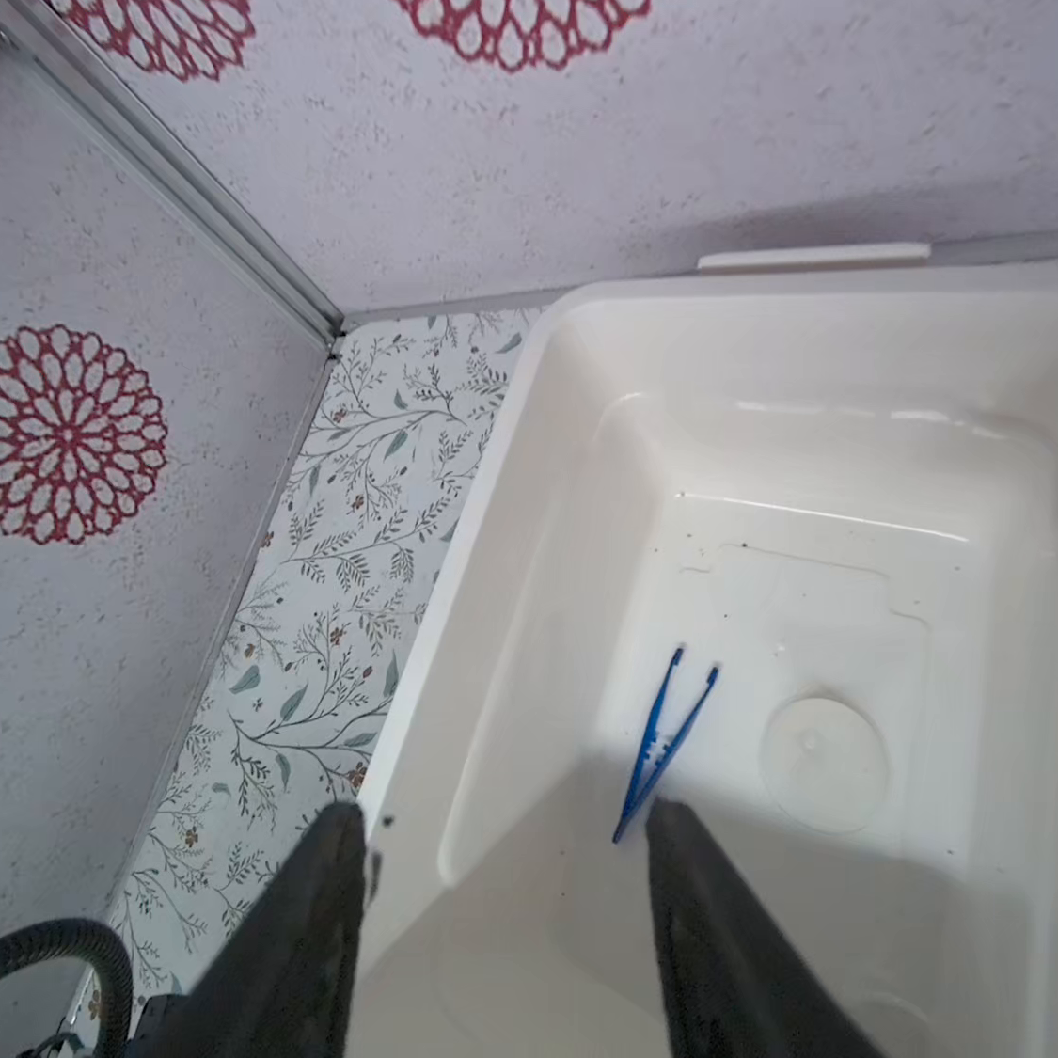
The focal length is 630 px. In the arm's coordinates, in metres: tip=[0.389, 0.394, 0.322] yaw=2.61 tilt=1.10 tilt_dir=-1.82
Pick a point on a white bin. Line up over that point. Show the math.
White bin: at (855, 483)
Spot straight below the gripper: (790, 876)
Gap right in the picture ~ 0.079 m
Gap up in the picture ~ 0.174 m
Picture right, in the arm's axes = (cos(yaw), sin(yaw)) = (cos(2.61), sin(2.61)) = (-0.862, 0.507)
Picture up, in the arm's axes = (-sin(yaw), cos(yaw)) = (-0.507, -0.862)
Move = gap right * picture right + gap up * picture up = 0.079 * (-0.862, 0.507) + 0.174 * (-0.507, -0.862) = (-0.156, -0.110) m
Target = tip + move = (0.389, 0.394) + (-0.156, -0.110) = (0.233, 0.284) m
Distance to move = sqrt((-0.156)**2 + (-0.110)**2) = 0.191 m
Lined up before moving (within 0.02 m)? 0.191 >= 0.02, so no
